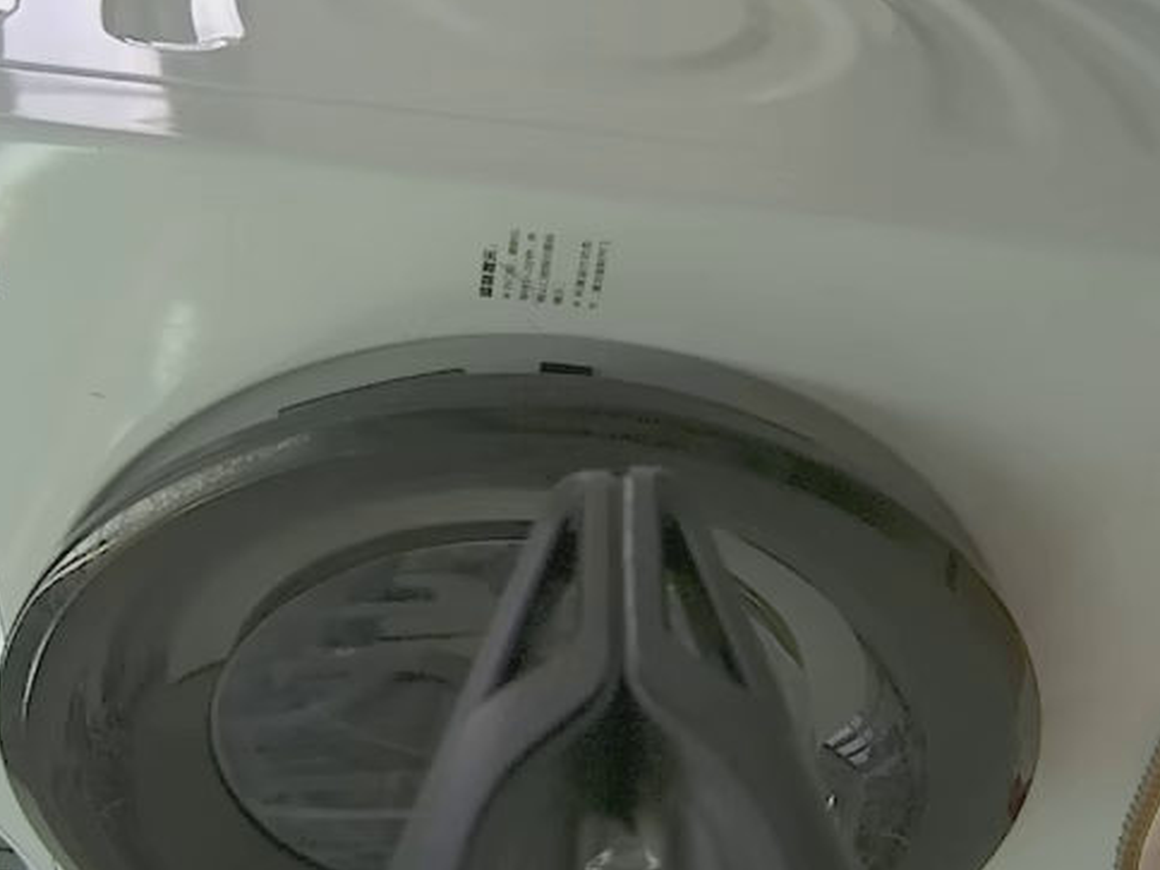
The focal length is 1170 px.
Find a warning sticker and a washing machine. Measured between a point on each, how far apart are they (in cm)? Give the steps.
Warning sticker: pixel (538, 267), depth ≈ 43.0 cm
Washing machine: pixel (228, 207), depth ≈ 41.9 cm
Offset across the image ≈ 11.2 cm
Depth offset = 43.0 - 41.9 = 1.1 cm
Straight-line distance = √(offset across the image² + depth offset²) = √(11.2² + 1.1²) = 11.3 cm
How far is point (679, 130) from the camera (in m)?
0.460
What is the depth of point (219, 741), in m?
0.560
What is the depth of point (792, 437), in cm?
42.5
